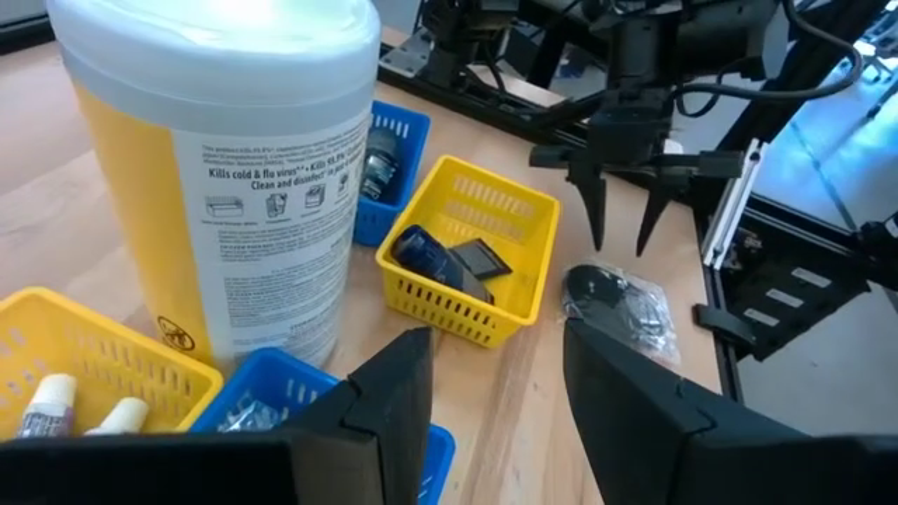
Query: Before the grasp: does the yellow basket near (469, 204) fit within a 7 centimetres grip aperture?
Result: no
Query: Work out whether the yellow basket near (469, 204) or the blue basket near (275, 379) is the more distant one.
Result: the yellow basket
